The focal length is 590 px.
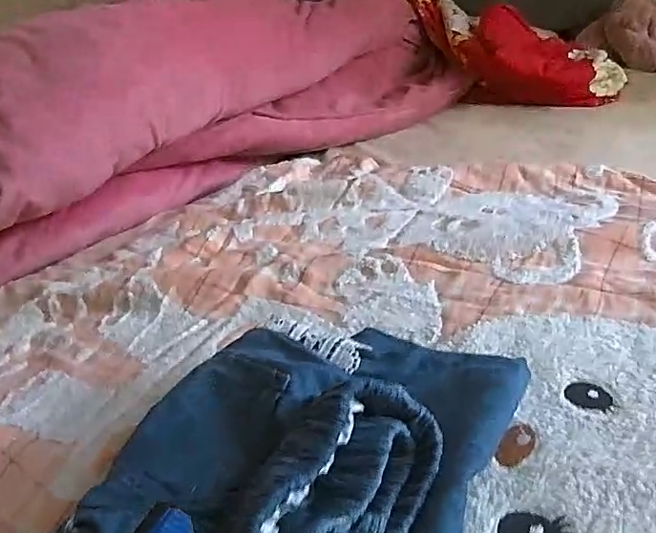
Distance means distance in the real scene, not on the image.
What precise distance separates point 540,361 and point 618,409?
65mm

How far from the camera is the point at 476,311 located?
1.402 feet

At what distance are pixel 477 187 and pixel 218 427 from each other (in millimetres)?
440

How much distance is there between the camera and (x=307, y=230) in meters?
0.604

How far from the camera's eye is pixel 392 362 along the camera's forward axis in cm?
36.4

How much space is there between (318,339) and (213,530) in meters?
0.191

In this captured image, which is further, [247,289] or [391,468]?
[247,289]

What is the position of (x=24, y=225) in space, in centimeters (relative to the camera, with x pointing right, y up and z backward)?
(-38.7, 6.2, -67.5)

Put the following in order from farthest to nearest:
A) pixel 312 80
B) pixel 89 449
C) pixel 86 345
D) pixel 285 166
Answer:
pixel 312 80, pixel 285 166, pixel 86 345, pixel 89 449

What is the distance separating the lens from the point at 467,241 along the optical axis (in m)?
0.507

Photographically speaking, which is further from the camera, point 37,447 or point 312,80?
point 312,80

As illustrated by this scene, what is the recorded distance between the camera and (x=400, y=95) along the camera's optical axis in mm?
1049

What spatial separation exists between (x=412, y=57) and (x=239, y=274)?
2.838ft

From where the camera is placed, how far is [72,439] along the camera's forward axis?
37.3cm

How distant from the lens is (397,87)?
109.8cm

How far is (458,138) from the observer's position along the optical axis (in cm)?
91.2

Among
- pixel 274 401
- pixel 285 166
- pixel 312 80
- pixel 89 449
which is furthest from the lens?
pixel 312 80

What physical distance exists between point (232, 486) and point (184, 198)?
0.611 metres

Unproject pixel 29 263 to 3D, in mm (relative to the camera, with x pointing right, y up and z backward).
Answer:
(-389, 16, -692)

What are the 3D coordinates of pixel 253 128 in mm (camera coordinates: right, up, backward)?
(-111, 199, -831)

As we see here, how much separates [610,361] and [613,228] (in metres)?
0.188

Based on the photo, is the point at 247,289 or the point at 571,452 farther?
the point at 247,289

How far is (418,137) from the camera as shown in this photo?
3.125 ft
